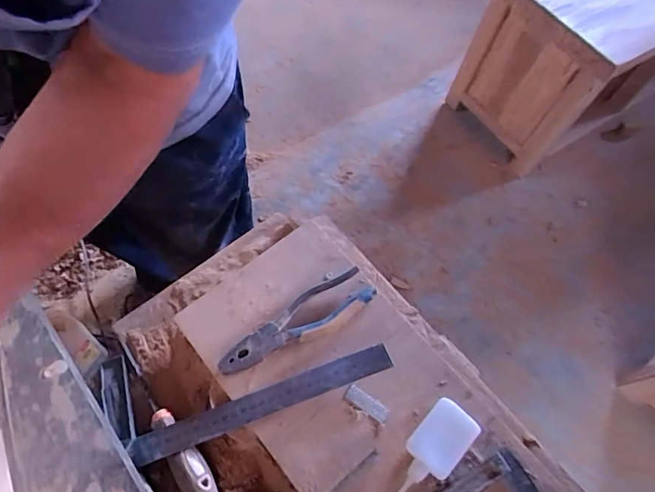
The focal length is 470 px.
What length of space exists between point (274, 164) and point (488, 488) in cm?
124.7

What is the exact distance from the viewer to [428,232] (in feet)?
4.883

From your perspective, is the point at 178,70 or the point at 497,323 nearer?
the point at 178,70

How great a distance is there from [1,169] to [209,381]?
0.302m

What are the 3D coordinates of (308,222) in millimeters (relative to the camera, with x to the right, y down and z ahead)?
(-24, -30, 592)

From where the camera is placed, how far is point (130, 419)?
19.16 inches

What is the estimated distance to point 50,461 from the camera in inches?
15.52

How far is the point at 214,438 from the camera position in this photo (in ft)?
1.577

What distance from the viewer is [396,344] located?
0.529 m

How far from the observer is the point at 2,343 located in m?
0.428

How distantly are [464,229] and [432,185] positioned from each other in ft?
0.650

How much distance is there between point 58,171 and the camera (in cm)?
29.4

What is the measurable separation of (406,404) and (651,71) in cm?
169.6

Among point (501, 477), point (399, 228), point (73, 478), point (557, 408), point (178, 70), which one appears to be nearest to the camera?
point (178, 70)

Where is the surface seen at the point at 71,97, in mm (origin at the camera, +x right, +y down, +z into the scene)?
(-164, -95, 292)

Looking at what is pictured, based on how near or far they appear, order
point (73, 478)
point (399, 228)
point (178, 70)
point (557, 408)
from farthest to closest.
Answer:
point (399, 228) → point (557, 408) → point (73, 478) → point (178, 70)

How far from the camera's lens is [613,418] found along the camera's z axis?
1.229 m

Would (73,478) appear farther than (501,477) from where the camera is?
No

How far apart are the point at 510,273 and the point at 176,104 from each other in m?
1.273

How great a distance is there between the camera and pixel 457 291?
1375mm

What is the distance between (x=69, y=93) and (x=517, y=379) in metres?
1.289

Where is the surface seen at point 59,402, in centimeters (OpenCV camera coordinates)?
(-24.3, 14.2, 41.5)
